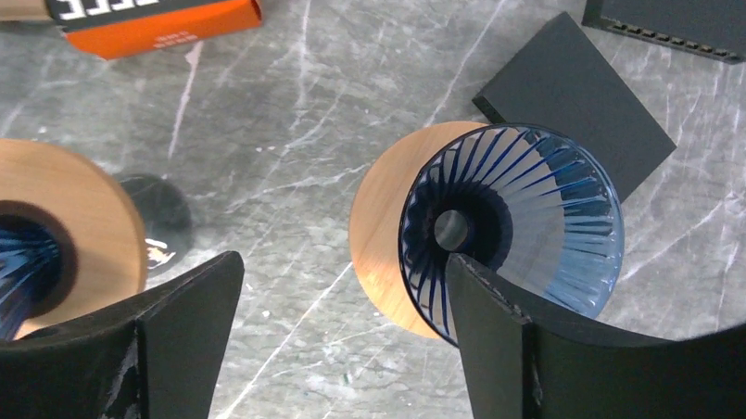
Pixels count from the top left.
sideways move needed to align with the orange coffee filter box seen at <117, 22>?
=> Around 163 mm to the left.
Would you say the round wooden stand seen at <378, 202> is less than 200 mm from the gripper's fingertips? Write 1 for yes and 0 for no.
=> 1
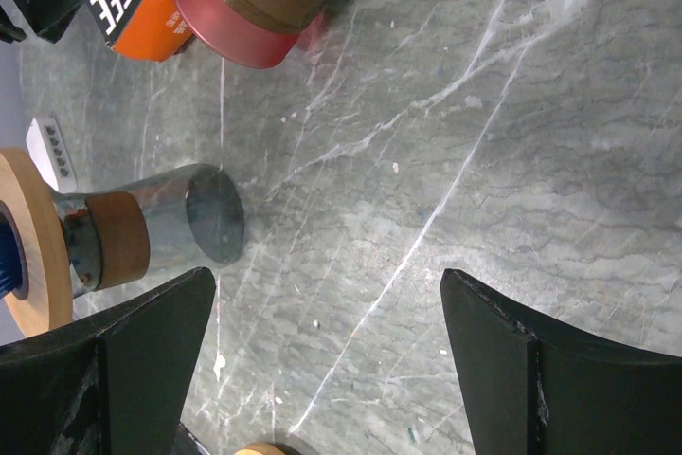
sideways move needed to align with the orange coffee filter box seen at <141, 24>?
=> Around 137 mm to the left.
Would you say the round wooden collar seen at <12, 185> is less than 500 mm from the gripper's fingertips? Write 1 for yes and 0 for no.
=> 1
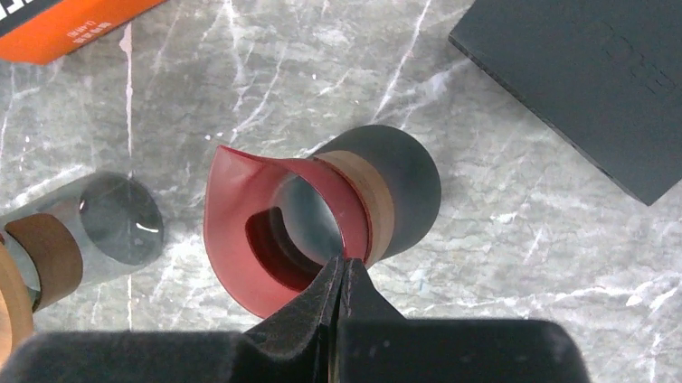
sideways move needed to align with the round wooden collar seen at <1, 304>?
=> Around 177 mm to the left.
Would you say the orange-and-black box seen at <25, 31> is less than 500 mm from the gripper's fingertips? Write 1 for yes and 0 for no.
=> 1
